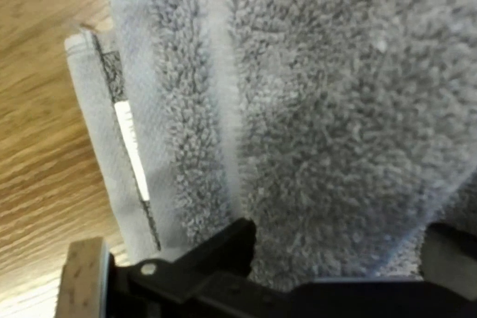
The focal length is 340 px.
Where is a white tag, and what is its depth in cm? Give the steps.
Position in the image: (121, 105)
Endpoints: (120, 101), (148, 200)
Size in pixels = √((148 - 120)² + (200 - 101)²) = 103 px
Physical size ≈ 4.2 cm
Depth = focal length · physical size / size in pixels = 340 · 4.2 / 103 = 13.9 cm
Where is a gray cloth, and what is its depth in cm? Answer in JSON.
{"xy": [347, 119], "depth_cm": 11.7}
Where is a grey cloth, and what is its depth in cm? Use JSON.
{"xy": [93, 53], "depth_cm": 13.2}
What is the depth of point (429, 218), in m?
0.124
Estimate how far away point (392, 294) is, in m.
0.091
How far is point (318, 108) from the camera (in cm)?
11.9
